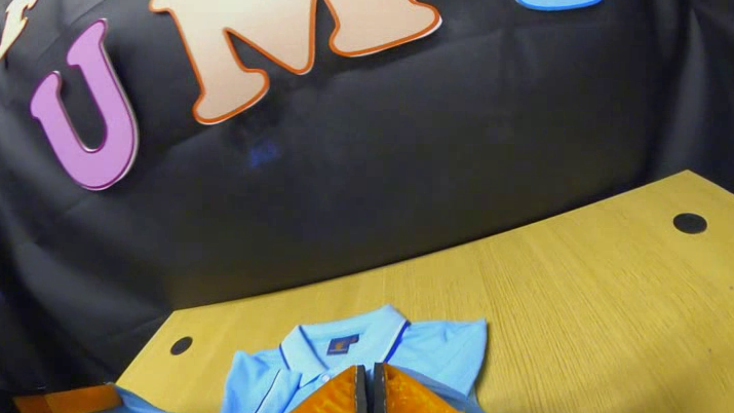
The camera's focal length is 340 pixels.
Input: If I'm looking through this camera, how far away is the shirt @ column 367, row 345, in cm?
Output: 34.5 centimetres
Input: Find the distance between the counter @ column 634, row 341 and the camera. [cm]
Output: 20.4 centimetres
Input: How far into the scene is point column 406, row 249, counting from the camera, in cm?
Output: 48.9 centimetres
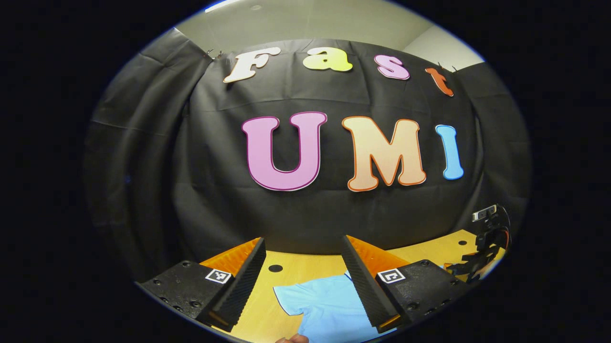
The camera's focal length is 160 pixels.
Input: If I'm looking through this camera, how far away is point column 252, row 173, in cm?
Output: 53.4 centimetres
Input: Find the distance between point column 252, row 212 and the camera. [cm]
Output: 53.5 centimetres
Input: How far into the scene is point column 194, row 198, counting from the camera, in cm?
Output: 54.0 centimetres
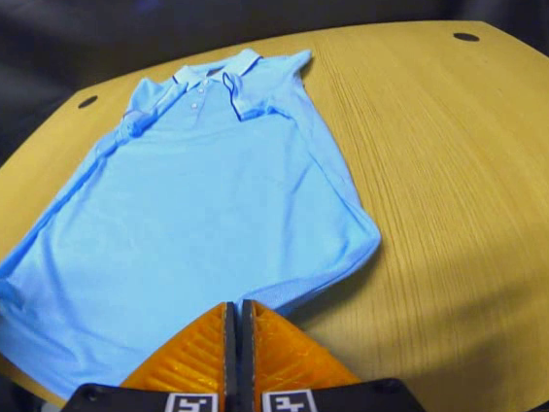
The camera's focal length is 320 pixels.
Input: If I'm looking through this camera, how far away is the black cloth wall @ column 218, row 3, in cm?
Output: 52.0 centimetres
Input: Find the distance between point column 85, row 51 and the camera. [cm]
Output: 57.6 centimetres
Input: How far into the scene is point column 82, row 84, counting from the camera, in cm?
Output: 65.8 centimetres
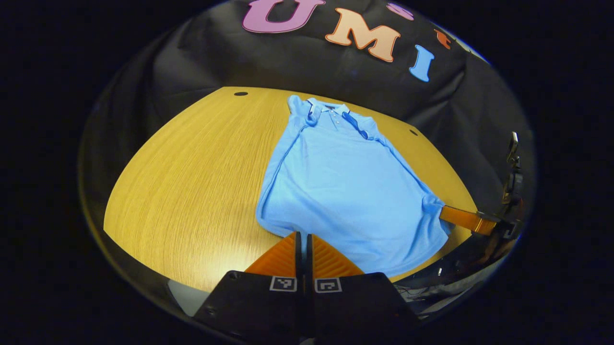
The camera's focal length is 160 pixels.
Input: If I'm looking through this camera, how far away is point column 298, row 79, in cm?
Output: 51.9 centimetres
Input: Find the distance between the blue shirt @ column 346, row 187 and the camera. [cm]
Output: 24.3 centimetres
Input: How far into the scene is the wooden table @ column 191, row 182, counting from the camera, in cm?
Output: 18.1 centimetres
